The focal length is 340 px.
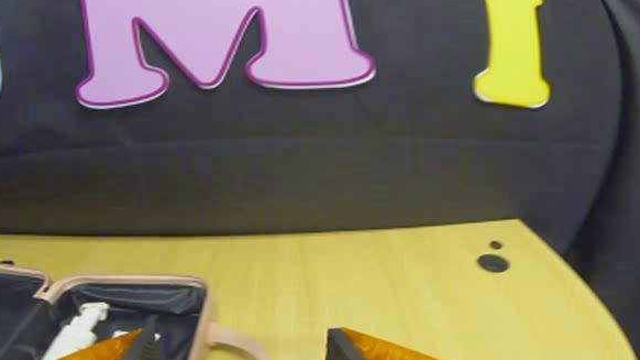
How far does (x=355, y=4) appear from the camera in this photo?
1.172ft

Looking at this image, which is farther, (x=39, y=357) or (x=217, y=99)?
(x=217, y=99)

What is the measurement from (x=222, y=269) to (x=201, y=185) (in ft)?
0.471

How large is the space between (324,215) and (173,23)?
38.6 centimetres

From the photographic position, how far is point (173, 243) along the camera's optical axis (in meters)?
0.502

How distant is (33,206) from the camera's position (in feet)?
1.390

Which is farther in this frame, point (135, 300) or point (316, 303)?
point (316, 303)

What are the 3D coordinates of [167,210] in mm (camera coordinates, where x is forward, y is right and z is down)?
(476, -234, 51)

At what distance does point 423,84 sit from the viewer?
43.2 cm

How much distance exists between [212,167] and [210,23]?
0.746ft

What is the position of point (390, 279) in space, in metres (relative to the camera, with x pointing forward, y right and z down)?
(0.460, 0.110, 0.156)

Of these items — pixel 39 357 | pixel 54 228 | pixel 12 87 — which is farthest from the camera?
pixel 54 228

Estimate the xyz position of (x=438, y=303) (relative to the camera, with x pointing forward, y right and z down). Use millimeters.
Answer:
(411, 176, 180)

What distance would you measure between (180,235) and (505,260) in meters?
0.583

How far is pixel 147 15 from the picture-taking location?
0.310 metres

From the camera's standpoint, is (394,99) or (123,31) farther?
(394,99)

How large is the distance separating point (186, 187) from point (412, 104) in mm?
357

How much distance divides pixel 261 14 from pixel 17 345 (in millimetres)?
511

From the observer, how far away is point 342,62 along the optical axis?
396 millimetres

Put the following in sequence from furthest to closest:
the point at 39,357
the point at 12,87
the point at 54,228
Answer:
1. the point at 54,228
2. the point at 12,87
3. the point at 39,357

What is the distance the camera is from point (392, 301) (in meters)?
0.415

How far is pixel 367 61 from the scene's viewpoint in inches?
15.80

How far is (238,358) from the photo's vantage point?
0.301m
